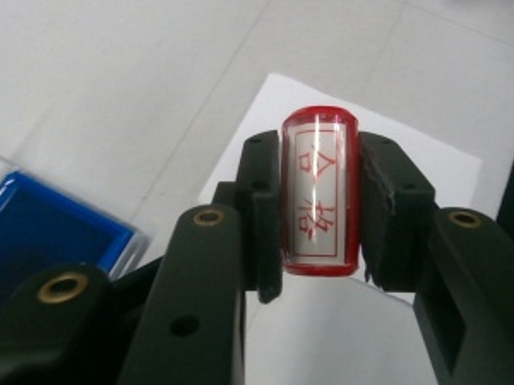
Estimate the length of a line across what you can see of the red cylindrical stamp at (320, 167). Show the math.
Real span ≈ 4.7 cm
Edge pixels: (320, 106), (320, 274)
Span in pixels = 274 - 106 = 168 px
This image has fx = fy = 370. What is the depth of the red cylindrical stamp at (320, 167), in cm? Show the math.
Depth = focal length · real span / span in pixels = 370 · 4.7 / 168 = 10.4 cm
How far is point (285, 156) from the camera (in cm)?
10.7
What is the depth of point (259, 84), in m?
0.253
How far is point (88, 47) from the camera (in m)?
0.260
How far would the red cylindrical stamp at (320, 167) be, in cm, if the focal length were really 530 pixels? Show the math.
Depth = focal length · real span / span in pixels = 530 · 4.7 / 168 = 14.8 cm
